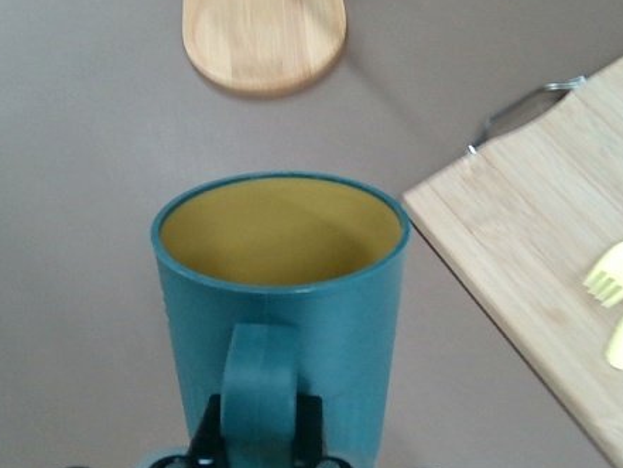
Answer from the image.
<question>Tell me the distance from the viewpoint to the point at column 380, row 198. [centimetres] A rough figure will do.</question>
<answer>Close to 19 cm.</answer>
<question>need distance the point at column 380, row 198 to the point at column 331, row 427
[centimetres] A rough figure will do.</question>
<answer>I'd say 8 cm.</answer>
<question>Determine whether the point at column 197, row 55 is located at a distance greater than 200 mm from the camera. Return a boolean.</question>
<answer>True</answer>
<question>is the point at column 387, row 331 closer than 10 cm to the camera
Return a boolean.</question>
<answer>False</answer>
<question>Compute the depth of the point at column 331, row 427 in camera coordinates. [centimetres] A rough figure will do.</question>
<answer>Estimated at 17 cm.</answer>
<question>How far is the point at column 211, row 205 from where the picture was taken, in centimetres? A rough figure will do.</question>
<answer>20 cm.</answer>
